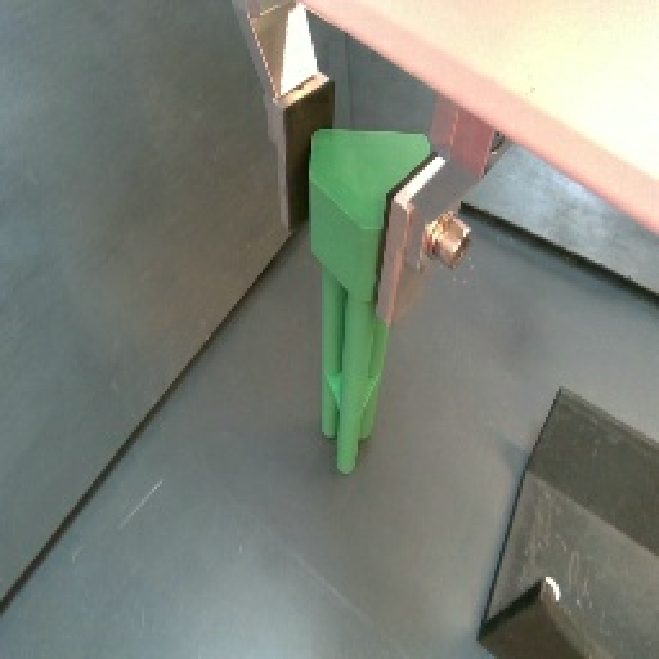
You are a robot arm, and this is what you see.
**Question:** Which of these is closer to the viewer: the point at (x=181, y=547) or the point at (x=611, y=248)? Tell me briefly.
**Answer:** The point at (x=181, y=547) is nearer the lens.

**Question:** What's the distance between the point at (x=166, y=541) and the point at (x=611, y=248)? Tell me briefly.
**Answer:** Around 13.3 inches, point to point.

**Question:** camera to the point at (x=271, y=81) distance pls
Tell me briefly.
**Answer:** It's 4.9 inches away.

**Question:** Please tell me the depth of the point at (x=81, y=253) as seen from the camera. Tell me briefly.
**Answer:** Depth: 9.2 inches.

